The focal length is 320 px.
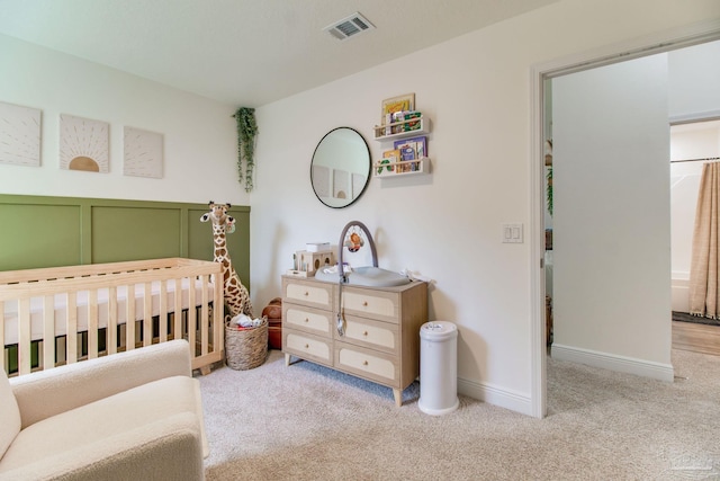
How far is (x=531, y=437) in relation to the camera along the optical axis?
168cm

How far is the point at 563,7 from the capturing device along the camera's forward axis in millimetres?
1770

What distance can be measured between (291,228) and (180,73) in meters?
1.59

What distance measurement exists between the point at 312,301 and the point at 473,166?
1482 mm

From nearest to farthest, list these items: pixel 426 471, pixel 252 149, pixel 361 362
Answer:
pixel 426 471
pixel 361 362
pixel 252 149

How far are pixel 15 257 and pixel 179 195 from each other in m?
1.18

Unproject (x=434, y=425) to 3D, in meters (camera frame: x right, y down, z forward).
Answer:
(0.43, 1.05, 1.80)

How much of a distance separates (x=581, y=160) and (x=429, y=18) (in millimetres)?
1728

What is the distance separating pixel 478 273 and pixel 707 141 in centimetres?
440

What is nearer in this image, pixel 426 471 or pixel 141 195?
pixel 426 471

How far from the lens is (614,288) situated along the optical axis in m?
2.50

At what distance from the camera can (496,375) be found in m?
2.04

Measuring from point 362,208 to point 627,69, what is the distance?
2.31m

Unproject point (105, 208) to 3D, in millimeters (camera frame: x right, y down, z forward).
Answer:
(-2053, -254, 2559)

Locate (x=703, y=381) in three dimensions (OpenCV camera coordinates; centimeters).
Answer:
(243, 99, 224)

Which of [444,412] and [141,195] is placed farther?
[141,195]

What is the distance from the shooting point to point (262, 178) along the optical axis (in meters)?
3.40

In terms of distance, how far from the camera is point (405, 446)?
5.33 feet

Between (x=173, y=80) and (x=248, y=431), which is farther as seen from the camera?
(x=173, y=80)

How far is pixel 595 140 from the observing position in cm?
258

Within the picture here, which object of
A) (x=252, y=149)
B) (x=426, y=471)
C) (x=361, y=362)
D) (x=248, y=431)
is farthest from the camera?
(x=252, y=149)

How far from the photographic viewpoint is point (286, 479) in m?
1.41

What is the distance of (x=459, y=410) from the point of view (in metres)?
1.95
